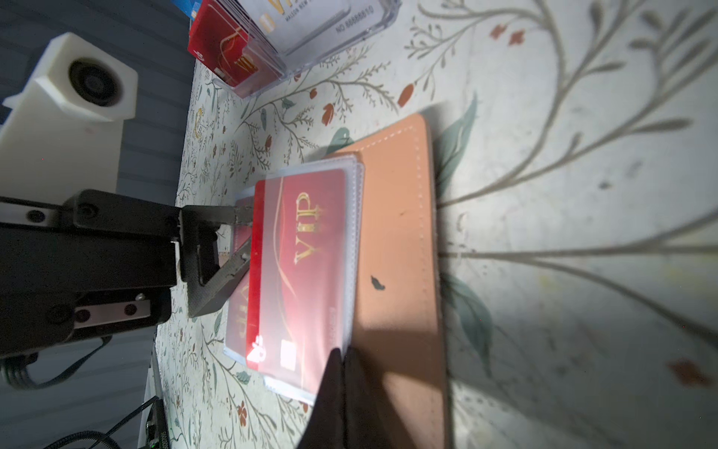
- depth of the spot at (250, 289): 12.9 cm
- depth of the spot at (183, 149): 51.3 cm
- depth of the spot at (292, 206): 11.5 cm
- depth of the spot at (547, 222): 6.4 cm
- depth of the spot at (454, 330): 7.7 cm
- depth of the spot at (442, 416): 7.4 cm
